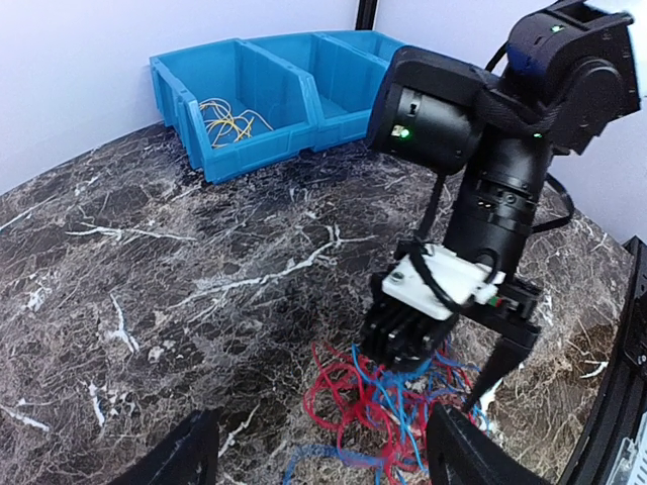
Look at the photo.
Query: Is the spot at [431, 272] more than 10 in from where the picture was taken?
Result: no
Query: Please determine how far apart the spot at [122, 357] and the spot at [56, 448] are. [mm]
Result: 104
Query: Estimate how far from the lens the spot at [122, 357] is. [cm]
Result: 25.6
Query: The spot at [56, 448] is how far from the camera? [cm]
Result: 19.1
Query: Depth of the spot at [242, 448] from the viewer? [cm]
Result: 22.2
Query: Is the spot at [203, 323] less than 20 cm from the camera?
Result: no
